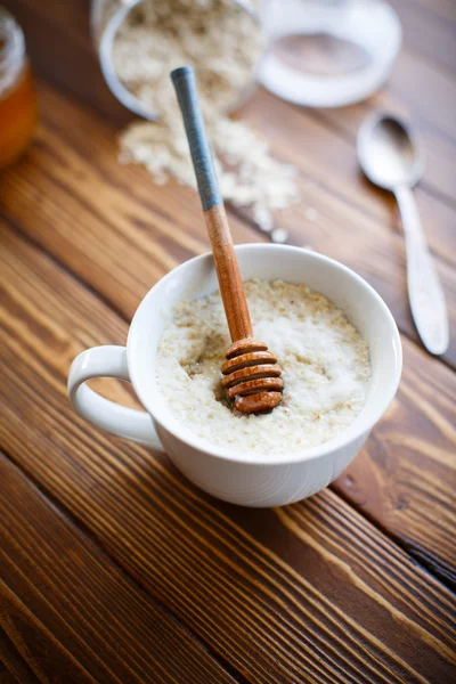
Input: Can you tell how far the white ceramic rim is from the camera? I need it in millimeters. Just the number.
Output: 341
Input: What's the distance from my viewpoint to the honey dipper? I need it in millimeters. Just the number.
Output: 365
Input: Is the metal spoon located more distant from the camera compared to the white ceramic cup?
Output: Yep
